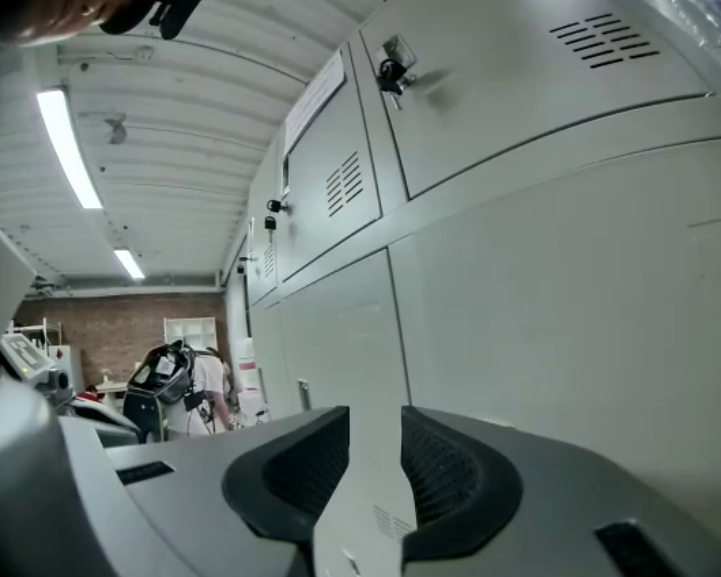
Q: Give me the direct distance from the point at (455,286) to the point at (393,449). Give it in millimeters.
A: 175
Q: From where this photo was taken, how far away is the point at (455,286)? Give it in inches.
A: 5.3
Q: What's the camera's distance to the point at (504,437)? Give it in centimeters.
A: 5.8
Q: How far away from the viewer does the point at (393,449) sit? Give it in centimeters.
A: 17.3
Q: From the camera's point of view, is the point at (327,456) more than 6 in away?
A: No
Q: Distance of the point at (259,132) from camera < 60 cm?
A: No
